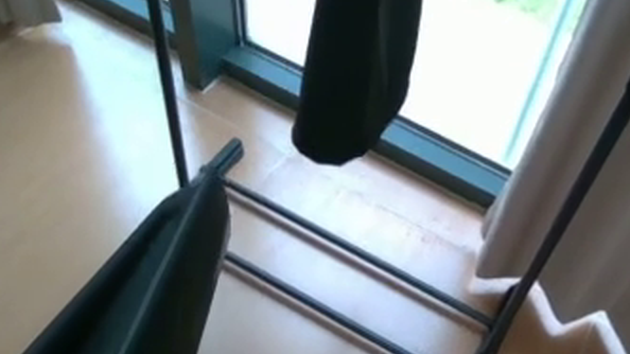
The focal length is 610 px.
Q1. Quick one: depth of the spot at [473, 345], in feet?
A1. Around 3.9 feet

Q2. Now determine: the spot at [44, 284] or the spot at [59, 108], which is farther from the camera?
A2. The spot at [59, 108]

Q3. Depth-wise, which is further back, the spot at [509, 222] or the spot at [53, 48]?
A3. The spot at [53, 48]

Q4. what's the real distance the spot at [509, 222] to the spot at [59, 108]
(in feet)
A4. Around 3.5 feet

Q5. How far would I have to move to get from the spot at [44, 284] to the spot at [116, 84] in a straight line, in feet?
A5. Around 1.9 feet

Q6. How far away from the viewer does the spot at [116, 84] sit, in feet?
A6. Around 5.3 feet

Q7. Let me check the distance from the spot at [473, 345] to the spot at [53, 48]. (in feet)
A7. Around 4.2 feet

